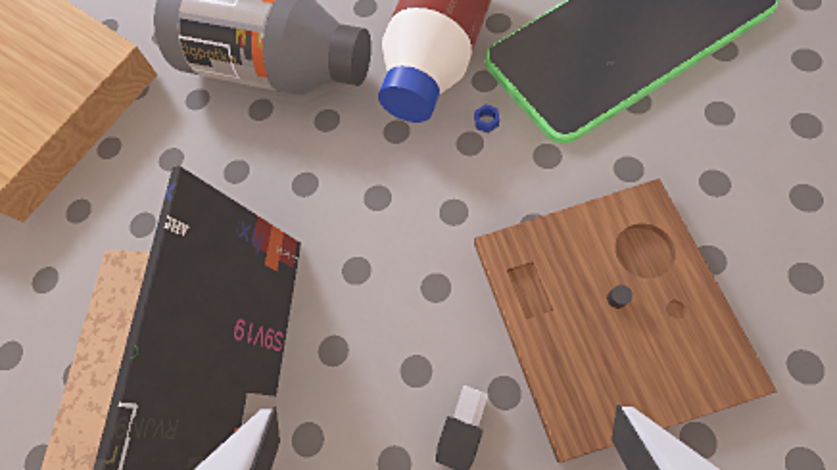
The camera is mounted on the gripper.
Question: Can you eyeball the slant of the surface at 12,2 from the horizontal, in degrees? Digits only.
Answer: 11

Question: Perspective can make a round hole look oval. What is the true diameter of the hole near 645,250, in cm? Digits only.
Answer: 2.8

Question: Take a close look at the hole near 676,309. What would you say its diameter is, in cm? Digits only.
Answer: 0.9

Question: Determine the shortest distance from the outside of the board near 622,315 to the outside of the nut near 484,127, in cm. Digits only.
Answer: 5.9

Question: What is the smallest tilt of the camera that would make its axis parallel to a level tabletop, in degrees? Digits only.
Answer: 69

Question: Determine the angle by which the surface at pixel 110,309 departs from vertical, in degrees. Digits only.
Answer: 90

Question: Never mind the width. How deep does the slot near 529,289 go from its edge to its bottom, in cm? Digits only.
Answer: 0.4

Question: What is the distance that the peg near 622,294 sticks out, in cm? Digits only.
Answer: 0.8

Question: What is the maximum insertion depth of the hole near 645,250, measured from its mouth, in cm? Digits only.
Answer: 0.6

